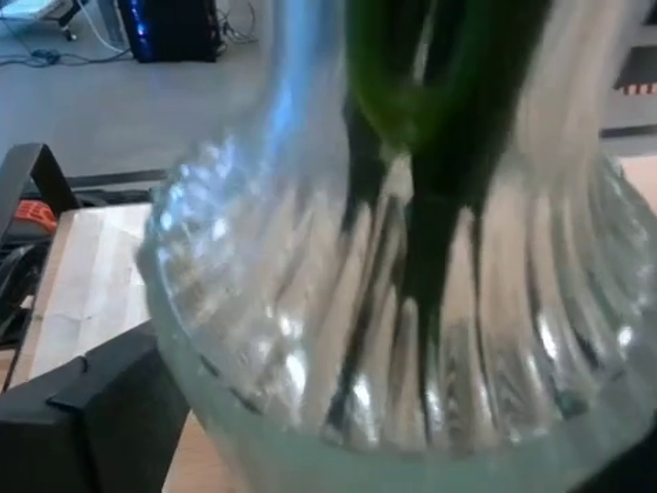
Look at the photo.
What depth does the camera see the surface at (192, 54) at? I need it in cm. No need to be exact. 245
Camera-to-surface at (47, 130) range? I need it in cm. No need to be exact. 196
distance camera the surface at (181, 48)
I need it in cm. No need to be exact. 243
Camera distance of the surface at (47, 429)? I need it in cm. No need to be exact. 5
